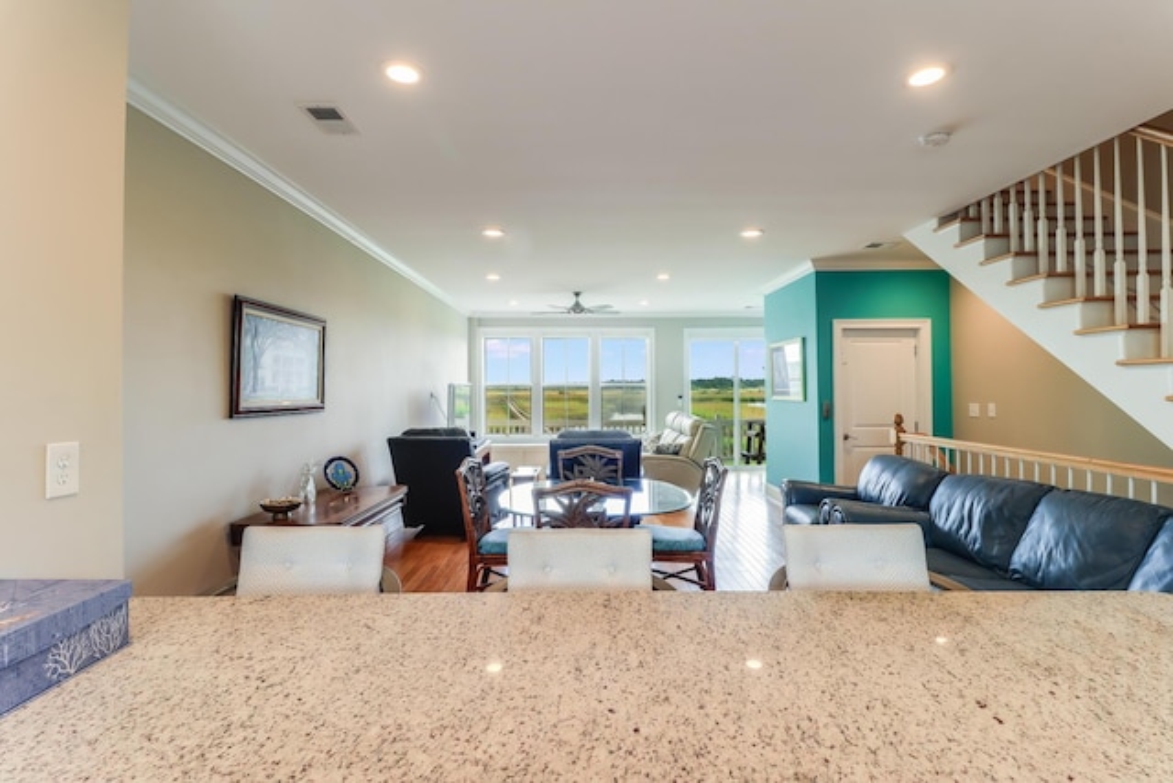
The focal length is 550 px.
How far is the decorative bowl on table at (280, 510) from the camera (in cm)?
303.7
